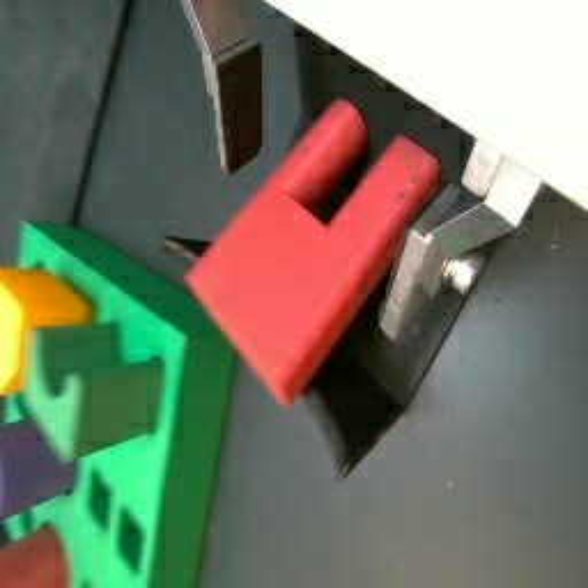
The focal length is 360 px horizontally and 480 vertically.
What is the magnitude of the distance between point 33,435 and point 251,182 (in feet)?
0.69

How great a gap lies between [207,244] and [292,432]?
10.3 cm

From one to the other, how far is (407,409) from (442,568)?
61mm

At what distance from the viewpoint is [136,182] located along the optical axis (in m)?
0.31

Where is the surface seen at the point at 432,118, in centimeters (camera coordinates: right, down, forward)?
(6.0, -5.5, 14.8)

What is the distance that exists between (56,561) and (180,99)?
0.959 feet

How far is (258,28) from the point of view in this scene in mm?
239

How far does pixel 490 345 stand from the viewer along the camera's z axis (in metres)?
0.17

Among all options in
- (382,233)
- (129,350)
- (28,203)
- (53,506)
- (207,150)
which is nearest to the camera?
(382,233)

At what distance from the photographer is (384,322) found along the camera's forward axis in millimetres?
146

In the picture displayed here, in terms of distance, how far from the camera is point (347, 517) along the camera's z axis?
0.21 meters

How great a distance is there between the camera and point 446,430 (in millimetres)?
178

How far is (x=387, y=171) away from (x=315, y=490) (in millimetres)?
146

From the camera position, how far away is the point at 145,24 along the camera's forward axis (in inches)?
11.97

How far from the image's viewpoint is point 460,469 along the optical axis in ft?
0.57

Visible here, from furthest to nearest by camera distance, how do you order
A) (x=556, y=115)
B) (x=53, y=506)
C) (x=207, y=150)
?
(x=53, y=506) → (x=207, y=150) → (x=556, y=115)

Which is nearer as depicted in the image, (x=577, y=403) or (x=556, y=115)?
(x=556, y=115)

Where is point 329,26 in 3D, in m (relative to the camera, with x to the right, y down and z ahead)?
(0.009, -0.041, 0.073)

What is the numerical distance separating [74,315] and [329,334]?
190mm

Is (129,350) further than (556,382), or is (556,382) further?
(129,350)

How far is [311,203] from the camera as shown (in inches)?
6.66

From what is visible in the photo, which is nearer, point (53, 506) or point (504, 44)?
point (504, 44)

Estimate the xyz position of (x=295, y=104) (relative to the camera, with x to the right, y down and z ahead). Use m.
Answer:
(0.005, -0.090, 0.224)
